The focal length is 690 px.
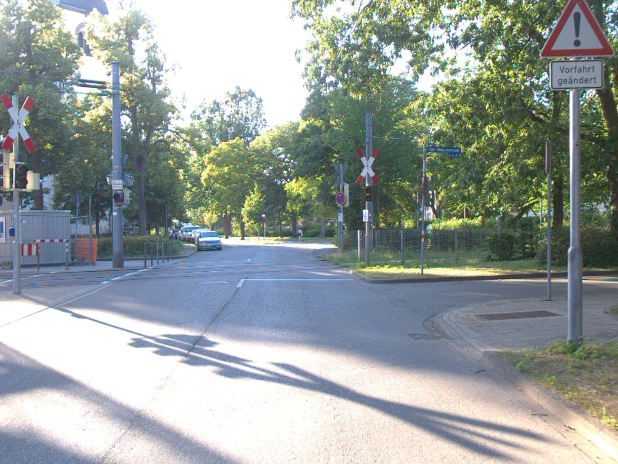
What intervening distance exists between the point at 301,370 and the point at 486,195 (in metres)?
16.7

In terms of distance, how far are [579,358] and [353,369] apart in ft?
8.13

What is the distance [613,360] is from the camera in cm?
737

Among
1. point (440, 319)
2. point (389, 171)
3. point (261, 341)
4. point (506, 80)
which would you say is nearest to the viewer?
point (261, 341)

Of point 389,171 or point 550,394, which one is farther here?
point 389,171

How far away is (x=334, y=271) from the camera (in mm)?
23868

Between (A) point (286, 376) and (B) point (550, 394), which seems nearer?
(B) point (550, 394)

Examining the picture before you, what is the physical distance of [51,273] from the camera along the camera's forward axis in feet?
80.1

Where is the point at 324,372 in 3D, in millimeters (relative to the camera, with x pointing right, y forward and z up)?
(172, 7548, -1468)

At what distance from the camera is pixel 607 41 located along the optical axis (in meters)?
7.78

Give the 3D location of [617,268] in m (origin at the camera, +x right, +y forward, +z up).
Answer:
(8.83, 19.51, -1.00)

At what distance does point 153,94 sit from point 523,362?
4234 centimetres

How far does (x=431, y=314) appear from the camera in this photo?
41.6 feet

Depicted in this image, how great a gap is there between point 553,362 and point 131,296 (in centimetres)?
1097

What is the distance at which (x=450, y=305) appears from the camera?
13669 millimetres

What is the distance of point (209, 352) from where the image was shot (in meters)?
8.94

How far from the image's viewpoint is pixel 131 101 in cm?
4586

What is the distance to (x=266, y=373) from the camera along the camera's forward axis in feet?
24.8

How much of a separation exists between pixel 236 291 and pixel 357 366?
31.1 feet

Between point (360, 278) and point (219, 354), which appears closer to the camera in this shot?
point (219, 354)

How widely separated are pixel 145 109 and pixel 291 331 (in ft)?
119

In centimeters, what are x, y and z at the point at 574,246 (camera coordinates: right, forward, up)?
(811, 2083, -40)

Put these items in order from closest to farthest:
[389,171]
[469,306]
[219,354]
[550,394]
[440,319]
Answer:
1. [550,394]
2. [219,354]
3. [440,319]
4. [469,306]
5. [389,171]
